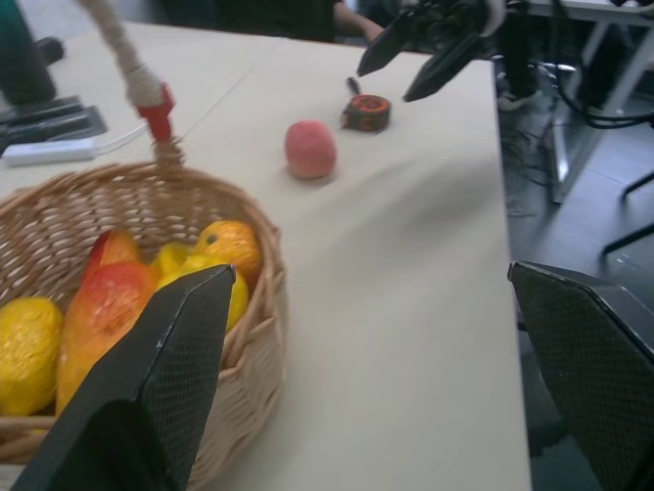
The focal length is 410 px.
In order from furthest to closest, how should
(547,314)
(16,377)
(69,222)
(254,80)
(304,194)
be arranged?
1. (254,80)
2. (304,194)
3. (69,222)
4. (16,377)
5. (547,314)

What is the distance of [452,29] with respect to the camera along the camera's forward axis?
0.331m

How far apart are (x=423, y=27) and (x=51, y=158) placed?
0.438 metres

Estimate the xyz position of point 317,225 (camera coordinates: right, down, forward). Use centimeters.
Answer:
(-0.9, -2.1, 39.3)

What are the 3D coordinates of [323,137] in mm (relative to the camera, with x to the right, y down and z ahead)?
(-3, -112, 414)

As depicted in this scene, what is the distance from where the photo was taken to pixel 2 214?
23.6 centimetres

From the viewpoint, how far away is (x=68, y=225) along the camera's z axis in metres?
0.274

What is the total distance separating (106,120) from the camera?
1.758 ft

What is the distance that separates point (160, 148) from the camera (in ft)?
0.872

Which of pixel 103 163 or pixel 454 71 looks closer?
pixel 454 71

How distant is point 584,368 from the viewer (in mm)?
73

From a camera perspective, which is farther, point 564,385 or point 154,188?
point 154,188

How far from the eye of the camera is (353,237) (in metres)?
0.381

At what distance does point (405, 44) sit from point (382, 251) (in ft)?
0.656

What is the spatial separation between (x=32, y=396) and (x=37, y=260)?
0.305ft

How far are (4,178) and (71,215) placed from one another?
261mm

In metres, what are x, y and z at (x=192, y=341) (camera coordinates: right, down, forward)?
(-0.024, 0.017, 0.073)

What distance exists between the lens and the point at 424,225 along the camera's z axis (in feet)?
1.304

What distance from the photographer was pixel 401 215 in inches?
16.02

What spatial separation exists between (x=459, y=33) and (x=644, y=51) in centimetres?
123.4

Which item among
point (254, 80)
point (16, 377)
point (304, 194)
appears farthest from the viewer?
point (254, 80)

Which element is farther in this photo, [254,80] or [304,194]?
[254,80]

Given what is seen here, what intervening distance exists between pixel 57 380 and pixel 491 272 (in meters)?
0.326
